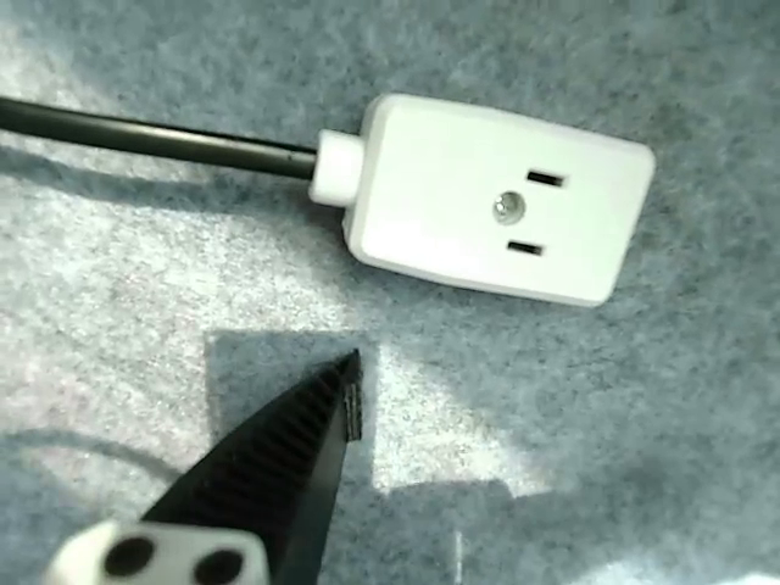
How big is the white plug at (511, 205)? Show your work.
Real size ≈ 5.5 cm
Endpoints: (317, 162), (631, 232)
Apparent size = √((631 - 317)² + (232 - 162)²) = 322 px
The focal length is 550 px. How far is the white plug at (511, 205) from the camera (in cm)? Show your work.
Depth = focal length × real size / apparent size = 550 × 5.5 / 322 = 9.4 cm
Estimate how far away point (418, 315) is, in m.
0.12
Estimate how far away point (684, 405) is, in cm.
12.9
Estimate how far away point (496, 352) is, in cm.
12.3
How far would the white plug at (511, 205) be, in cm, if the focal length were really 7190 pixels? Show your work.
Depth = focal length × real size / apparent size = 7190 × 5.5 / 322 = 122.8 cm
